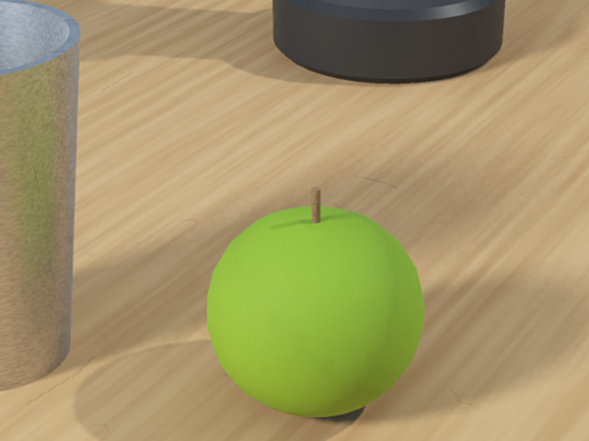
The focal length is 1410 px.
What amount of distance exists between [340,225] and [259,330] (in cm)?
3.8

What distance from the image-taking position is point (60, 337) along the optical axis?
0.42m

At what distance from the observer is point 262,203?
0.53 m

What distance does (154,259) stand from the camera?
1.605 feet

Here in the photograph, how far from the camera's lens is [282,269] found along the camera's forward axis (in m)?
0.38

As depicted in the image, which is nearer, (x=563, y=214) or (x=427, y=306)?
(x=427, y=306)

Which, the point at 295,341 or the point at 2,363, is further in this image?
the point at 2,363

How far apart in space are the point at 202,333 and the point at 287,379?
0.07 m

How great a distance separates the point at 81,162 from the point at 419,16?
165 mm

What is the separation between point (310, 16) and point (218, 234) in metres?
0.16

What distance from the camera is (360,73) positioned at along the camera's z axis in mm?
630

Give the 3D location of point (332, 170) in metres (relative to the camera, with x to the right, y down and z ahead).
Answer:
(0.015, -0.020, 0.553)

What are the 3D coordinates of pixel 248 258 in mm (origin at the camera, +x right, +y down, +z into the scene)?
(-13, 10, 385)

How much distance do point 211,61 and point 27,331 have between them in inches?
10.77

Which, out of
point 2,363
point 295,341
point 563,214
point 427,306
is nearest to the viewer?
point 295,341

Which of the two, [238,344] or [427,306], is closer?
[238,344]

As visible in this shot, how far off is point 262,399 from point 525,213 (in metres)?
0.17

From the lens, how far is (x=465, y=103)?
2.014 feet

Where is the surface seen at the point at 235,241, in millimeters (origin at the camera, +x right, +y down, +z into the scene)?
(-17, 6, 399)

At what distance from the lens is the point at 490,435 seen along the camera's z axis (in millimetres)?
398

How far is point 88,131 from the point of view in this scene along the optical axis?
58.7 cm

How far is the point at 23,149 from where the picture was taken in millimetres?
380

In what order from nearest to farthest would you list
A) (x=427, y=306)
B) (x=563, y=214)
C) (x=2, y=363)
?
(x=2, y=363) < (x=427, y=306) < (x=563, y=214)
